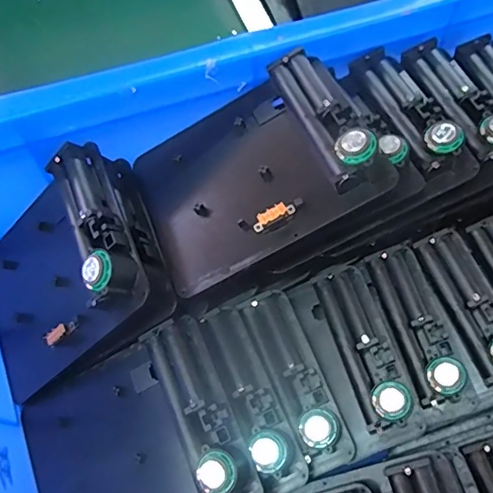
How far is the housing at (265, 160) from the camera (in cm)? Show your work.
Edges: (152, 221), (357, 108)
True size ~ 13.5 cm
Size in the image = sqrt((357 - 152)**2 + (221 - 108)**2) = 234 px
Focal length ~ 500 px
Depth = focal length * true size / size in the image = 500 * 13.5 / 234 = 28.8 cm
